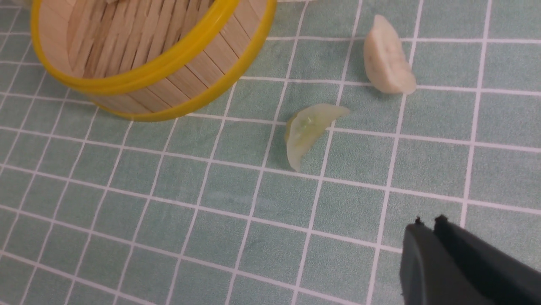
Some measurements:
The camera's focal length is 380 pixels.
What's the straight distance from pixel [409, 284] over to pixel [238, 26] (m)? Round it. 0.26
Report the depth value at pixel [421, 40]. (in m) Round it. 0.30
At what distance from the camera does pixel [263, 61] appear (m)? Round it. 0.34
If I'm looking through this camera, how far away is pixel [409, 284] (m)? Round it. 0.09
